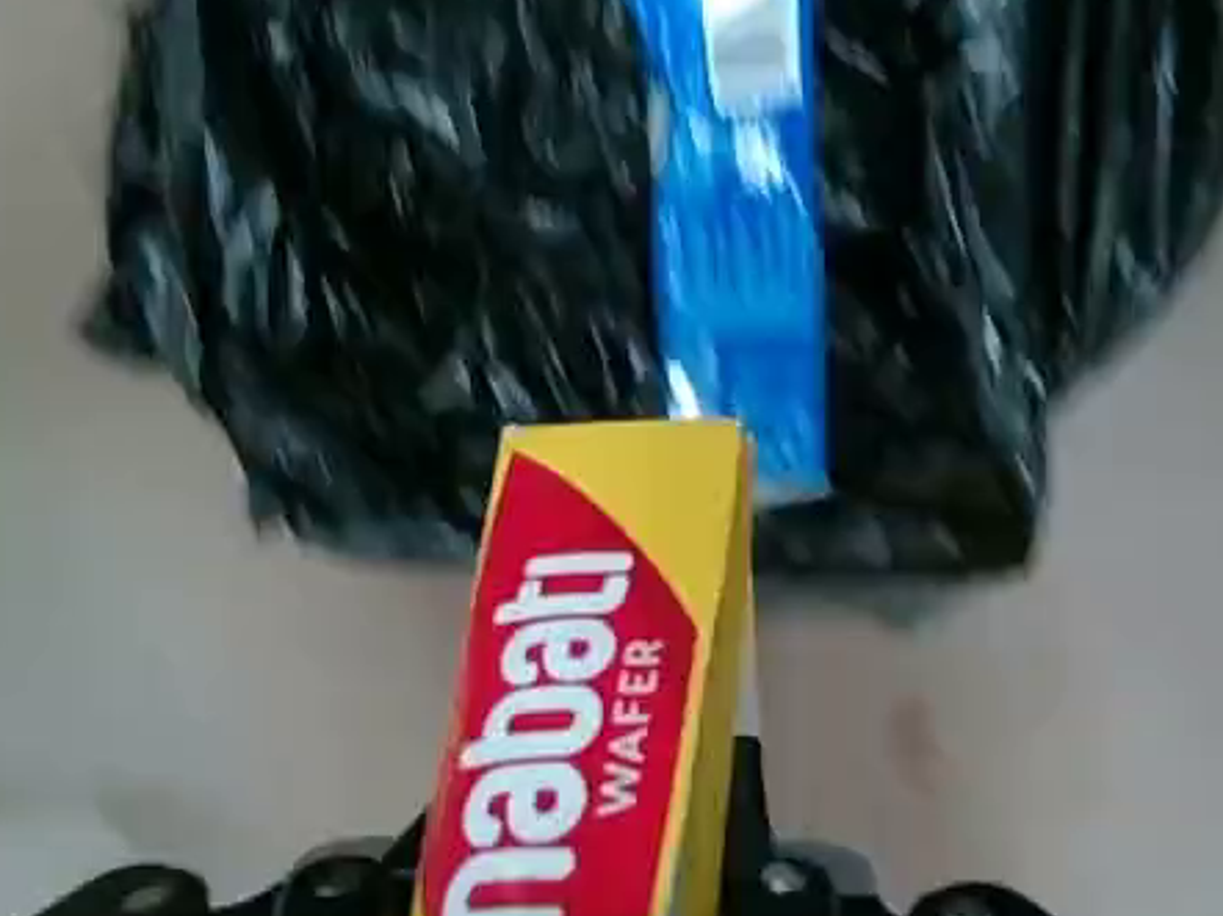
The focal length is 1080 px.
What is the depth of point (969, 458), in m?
0.40
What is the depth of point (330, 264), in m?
0.41
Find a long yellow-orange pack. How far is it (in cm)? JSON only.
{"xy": [574, 834], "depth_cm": 10.3}
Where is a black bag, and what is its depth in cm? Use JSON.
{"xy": [383, 156], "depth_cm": 39.2}
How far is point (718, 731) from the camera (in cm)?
11.6
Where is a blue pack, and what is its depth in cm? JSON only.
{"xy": [720, 4], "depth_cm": 29.5}
